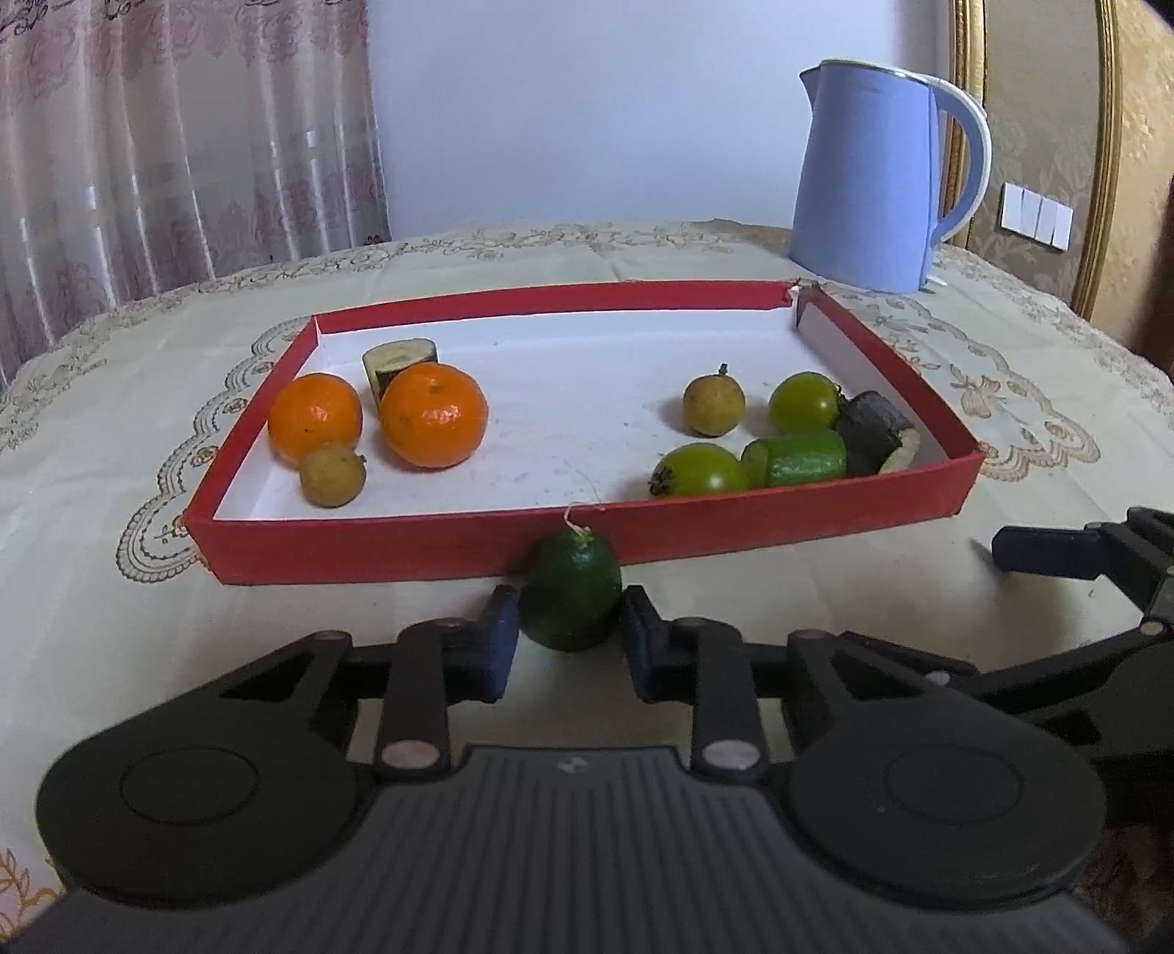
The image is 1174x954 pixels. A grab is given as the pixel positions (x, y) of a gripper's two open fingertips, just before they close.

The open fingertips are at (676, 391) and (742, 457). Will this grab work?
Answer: Yes

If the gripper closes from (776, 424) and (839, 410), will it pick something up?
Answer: No

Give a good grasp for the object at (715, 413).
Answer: [[666, 388], [766, 456]]

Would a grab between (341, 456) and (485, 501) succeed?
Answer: No

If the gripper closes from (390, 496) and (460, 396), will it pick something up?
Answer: Yes

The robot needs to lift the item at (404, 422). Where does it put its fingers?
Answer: [[357, 437], [530, 441]]

